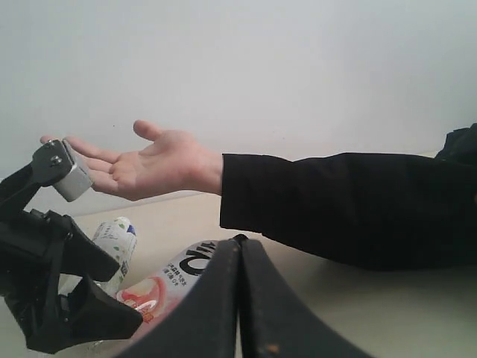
The black sleeve at x=375, y=212 lies roughly 24.7 centimeters from the fingertips.
